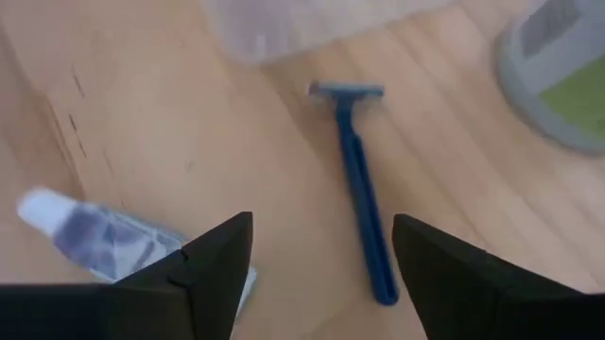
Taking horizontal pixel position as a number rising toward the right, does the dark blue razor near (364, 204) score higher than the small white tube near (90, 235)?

Yes

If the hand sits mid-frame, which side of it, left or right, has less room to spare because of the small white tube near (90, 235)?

Left

